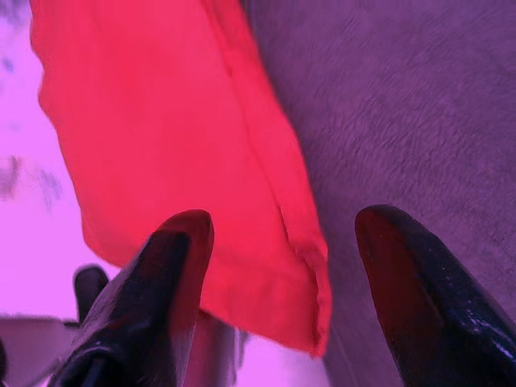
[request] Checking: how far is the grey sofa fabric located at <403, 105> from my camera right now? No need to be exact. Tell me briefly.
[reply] That's 0.19 meters.
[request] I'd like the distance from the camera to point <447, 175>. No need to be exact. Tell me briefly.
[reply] It's about 0.18 meters away.
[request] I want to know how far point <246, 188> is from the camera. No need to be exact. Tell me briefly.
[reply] Close to 0.17 meters.
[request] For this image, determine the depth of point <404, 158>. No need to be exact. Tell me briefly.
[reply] That's 0.18 meters.
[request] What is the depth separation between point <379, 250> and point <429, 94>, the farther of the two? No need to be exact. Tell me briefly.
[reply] My estimate is 0.10 meters.
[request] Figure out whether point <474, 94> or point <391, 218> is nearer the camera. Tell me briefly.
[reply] Point <391, 218>, by the look of it.
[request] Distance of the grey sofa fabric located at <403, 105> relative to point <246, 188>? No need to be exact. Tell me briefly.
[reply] About 0.10 meters.
